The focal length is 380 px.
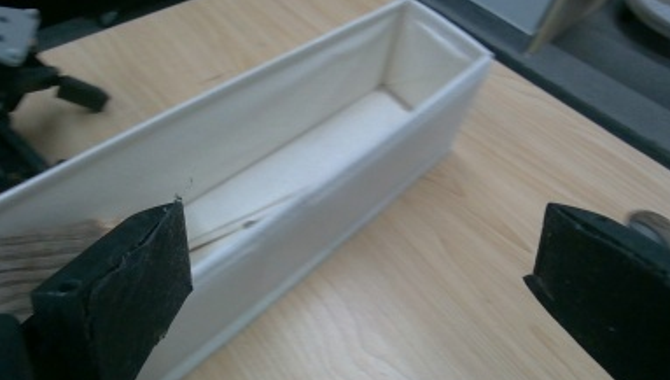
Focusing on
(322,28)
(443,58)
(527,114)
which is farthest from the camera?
(322,28)

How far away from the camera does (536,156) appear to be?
37.4 cm

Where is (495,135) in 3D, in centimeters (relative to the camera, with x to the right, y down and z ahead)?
(16.2, -5.5, 38.5)

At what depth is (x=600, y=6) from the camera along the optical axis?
166.3 centimetres

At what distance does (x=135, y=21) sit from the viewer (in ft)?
1.48

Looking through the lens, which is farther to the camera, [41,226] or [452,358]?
[452,358]

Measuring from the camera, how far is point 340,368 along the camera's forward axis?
25.7 cm

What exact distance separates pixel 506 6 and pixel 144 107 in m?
1.45

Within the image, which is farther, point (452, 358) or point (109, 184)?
point (452, 358)

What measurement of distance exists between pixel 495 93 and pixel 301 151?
0.23 m

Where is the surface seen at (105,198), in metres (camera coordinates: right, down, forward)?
(-0.151, 0.006, 0.246)

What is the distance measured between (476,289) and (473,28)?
147.6 cm

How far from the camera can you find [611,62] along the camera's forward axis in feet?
4.81

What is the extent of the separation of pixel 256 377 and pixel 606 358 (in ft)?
0.74

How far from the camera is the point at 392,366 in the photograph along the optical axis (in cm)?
26.0

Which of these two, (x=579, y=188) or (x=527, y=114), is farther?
(x=527, y=114)

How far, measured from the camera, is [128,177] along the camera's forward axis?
0.25 m

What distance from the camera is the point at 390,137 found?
24.2cm

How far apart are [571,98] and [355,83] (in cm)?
131.1

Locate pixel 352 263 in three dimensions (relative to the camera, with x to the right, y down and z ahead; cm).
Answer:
(1.4, 5.8, 30.0)

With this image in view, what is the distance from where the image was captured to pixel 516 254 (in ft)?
1.03

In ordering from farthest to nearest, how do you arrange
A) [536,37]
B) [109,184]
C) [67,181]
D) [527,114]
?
[536,37] > [527,114] > [109,184] > [67,181]

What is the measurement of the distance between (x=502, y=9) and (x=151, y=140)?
1.53 meters
